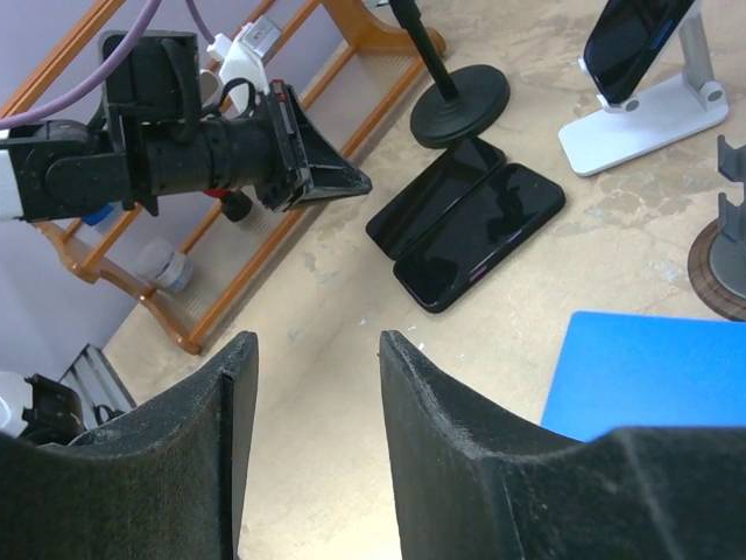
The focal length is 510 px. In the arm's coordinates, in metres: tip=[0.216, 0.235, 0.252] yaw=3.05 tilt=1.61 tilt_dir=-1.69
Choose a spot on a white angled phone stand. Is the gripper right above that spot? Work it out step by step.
White angled phone stand: at (680, 107)
Spot straight below the gripper: (556, 535)
Offset right in the image: about 0.183 m
Offset up in the image: about 0.277 m
Image right, in the arm's axes = (cos(yaw), sin(yaw)) = (cos(3.05), sin(3.05)) = (-0.996, 0.091)
Image up, in the arm's axes = (-sin(yaw), cos(yaw)) = (-0.091, -0.996)
Move = offset right * image right + offset up * image up = 0.183 * (-0.996, 0.091) + 0.277 * (-0.091, -0.996) = (-0.207, -0.259) m
Target = tip + move = (0.216, 0.235) + (-0.207, -0.259) = (0.009, -0.024) m
Distance to move = sqrt((-0.207)^2 + (-0.259)^2) = 0.332 m
Lined up (within 0.02 m)? 0.332 >= 0.02, so no
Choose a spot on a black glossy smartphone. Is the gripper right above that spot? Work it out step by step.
Black glossy smartphone: at (464, 166)
Spot straight below the gripper: (556, 535)
Offset right in the image: about 0.015 m (as if seen from straight overhead; perspective puts the point's pixel left of the landing spot)
Offset up in the image: about 0.330 m
Image right, in the arm's axes = (cos(yaw), sin(yaw)) = (cos(3.05), sin(3.05)) = (-0.996, 0.091)
Image up, in the arm's axes = (-sin(yaw), cos(yaw)) = (-0.091, -0.996)
Move = offset right * image right + offset up * image up = 0.015 * (-0.996, 0.091) + 0.330 * (-0.091, -0.996) = (-0.045, -0.327) m
Target = tip + move = (0.216, 0.235) + (-0.045, -0.327) = (0.171, -0.092) m
Distance to move = sqrt((-0.045)^2 + (-0.327)^2) = 0.330 m
Lined up (within 0.02 m)? 0.330 >= 0.02, so no
